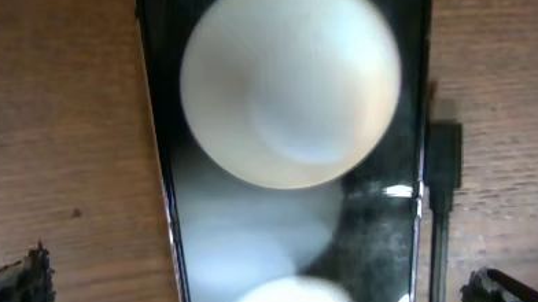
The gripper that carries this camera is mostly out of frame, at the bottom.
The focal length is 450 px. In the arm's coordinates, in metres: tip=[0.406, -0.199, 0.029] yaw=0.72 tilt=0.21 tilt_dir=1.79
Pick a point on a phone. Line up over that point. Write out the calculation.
Phone: pixel (298, 254)
Going straight down, the gripper lands at: (250, 217)
Offset right in the image ≈ 0.014 m
Offset up in the image ≈ -0.013 m
Image right, in the arm's axes = (cos(yaw), sin(yaw)) = (cos(0.72), sin(0.72)) = (0.752, 0.659)
Image up, in the arm's axes = (-sin(yaw), cos(yaw)) = (-0.659, 0.752)
Move = offset right × image right + offset up × image up = 0.014 × (0.752, 0.659) + (-0.013) × (-0.659, 0.752) = (0.019, -0.001) m
Goal = tip + move = (0.406, -0.199) + (0.019, -0.001) = (0.425, -0.200) m
Distance to move = √(0.019² + (-0.001)²) = 0.019 m
Lined up before moving (within 0.02 m)? 0.019 < 0.02, so yes
